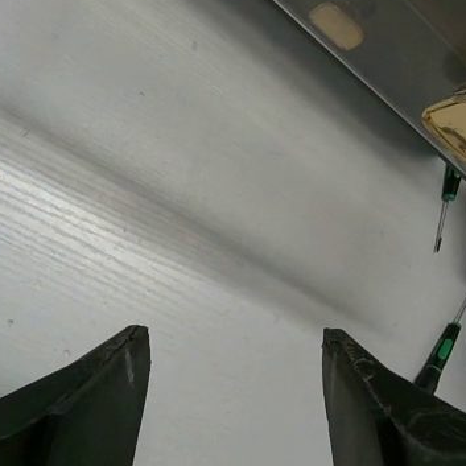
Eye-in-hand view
range to the black-handled screwdriver at (440, 358) from gripper tips ... 34.1 centimetres
